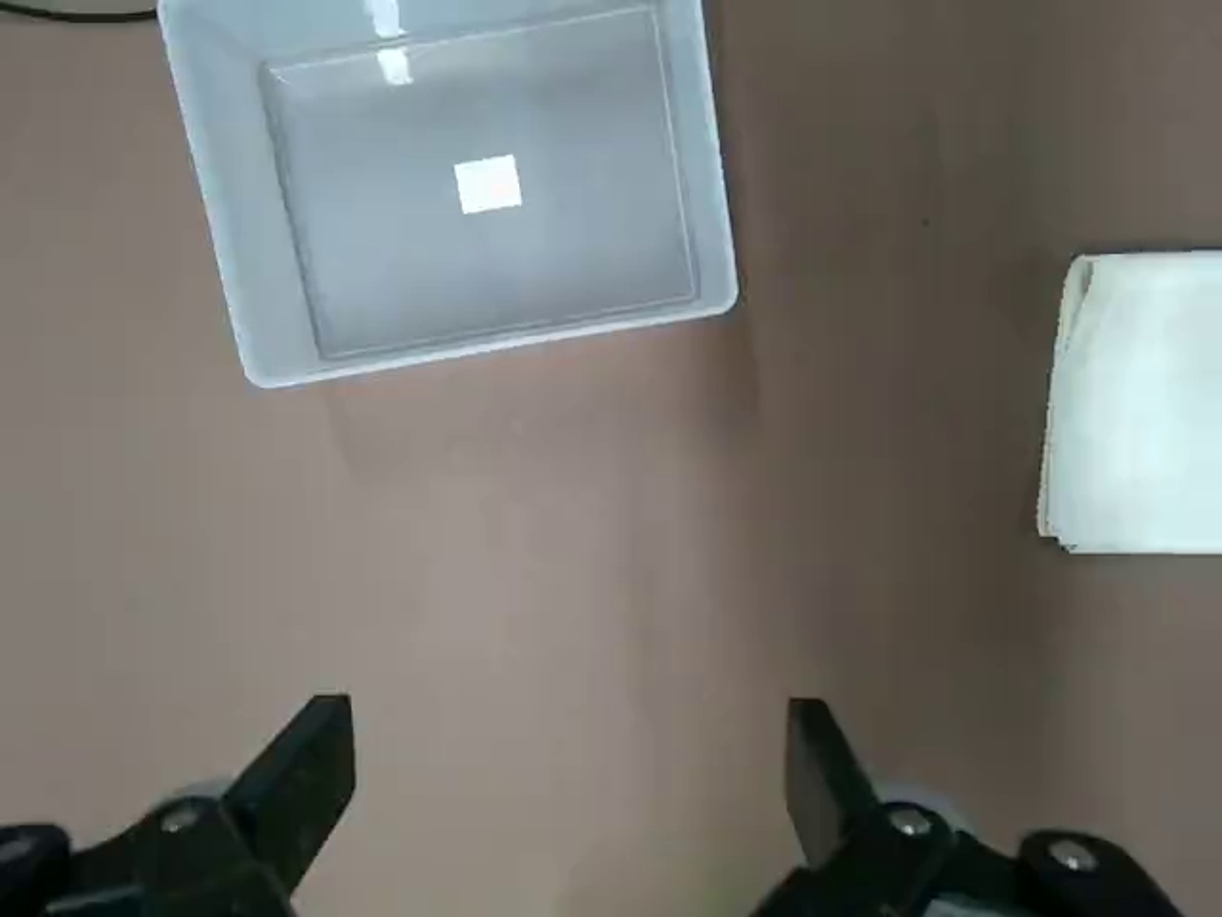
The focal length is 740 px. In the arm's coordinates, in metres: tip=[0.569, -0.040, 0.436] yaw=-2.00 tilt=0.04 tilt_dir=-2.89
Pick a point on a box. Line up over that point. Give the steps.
Box: pixel (716, 172)
Where the gripper would land: (600, 448)
Gap right in the image ≈ 0.074 m
Gap up in the image ≈ 0.184 m
Image right, in the arm's axes = (cos(yaw), sin(yaw)) = (cos(-2.00), sin(-2.00)) = (-0.416, -0.909)
Image up, in the arm's axes = (-sin(yaw), cos(yaw)) = (0.909, -0.416)
Move = gap right * image right + gap up * image up = 0.074 * (-0.416, -0.909) + 0.184 * (0.909, -0.416) = (0.136, -0.144) m
Goal = tip + move = (0.569, -0.040) + (0.136, -0.144) = (0.705, -0.184) m
Distance to move = sqrt(0.136^2 + (-0.144)^2) = 0.198 m
Lined up to begin with (within 0.02 m)? 0.198 >= 0.02, so no
